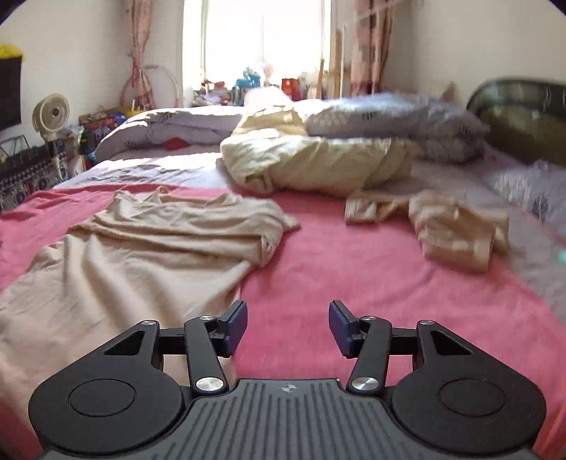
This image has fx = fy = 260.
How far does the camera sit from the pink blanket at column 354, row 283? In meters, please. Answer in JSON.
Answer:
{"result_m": 0.29}
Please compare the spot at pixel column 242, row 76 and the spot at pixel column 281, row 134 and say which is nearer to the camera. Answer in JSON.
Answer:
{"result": "spot at pixel column 281, row 134"}
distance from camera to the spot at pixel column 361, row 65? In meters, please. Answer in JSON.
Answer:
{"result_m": 1.80}
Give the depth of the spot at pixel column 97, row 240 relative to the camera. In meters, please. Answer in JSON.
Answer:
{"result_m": 0.33}
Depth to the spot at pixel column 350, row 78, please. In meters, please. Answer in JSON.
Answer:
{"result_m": 1.93}
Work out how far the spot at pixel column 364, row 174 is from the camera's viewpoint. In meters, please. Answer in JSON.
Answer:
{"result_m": 0.53}
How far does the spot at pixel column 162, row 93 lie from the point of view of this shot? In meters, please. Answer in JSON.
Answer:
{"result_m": 2.10}
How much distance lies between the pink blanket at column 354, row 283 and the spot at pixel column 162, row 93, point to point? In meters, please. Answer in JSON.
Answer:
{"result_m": 2.73}
